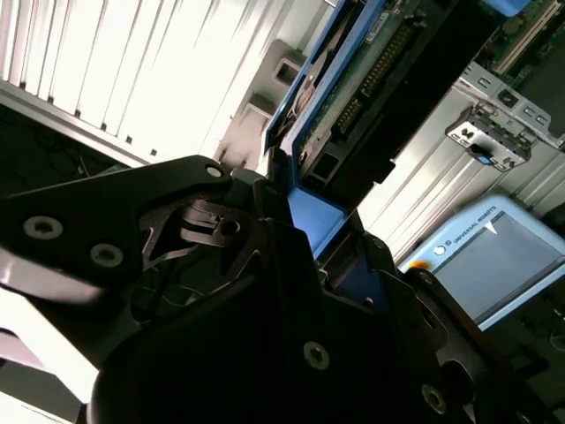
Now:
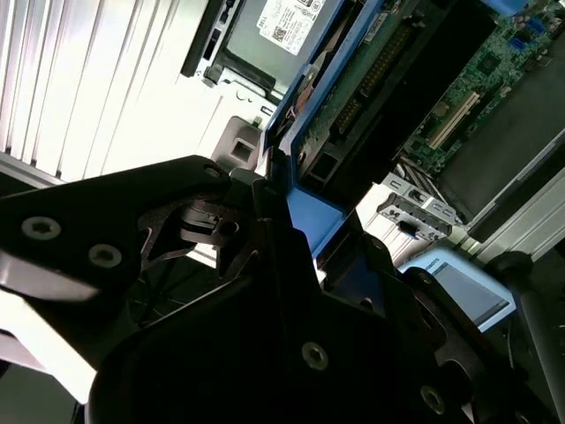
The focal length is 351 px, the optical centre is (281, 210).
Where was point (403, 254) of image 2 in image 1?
[456, 202]
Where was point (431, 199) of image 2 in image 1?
[524, 101]
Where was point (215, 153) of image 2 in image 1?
[254, 84]
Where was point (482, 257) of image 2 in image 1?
[539, 208]
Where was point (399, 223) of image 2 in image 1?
[470, 147]
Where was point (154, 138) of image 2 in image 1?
[186, 67]
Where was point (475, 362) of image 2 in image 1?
on the gripper
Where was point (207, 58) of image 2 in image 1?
out of view
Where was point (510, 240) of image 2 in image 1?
out of view
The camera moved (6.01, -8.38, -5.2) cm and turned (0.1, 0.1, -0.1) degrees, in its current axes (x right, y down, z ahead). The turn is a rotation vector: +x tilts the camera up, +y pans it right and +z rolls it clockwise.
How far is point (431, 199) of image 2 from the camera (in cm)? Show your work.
Match in image 1: (524, 101)
Lens distortion: small
Corrected for the turn = (524, 101) rotated by (-0.1, -0.1, 0.1) degrees = (523, 102)
Shift in y = 102 − 199 = -97 px
Pixels from centre = 102 − 210 = -108 px
Depth = (focal length × move down − pixels from centre × move ahead) ÷ shift = (351 × (-8.38) − (-108) × (-5.2)) ÷ (-97) = (-2941.38 − 561.6) ÷ (-97) = -3502.98 ÷ (-97) = 36.1 cm
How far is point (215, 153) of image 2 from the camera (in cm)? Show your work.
Match in image 1: (254, 84)
Lens distortion: small
Corrected for the turn = (254, 84) rotated by (-0.1, -0.1, 0.1) degrees = (254, 85)
Shift in y = 85 − 153 = -68 px
Pixels from centre = 85 − 210 = -125 px
Depth = (focal length × move down − pixels from centre × move ahead) ÷ shift = (351 × (-8.38) − (-125) × (-5.2)) ÷ (-68) = (-2941.38 − 650) ÷ (-68) = -3591.38 ÷ (-68) = 52.8 cm
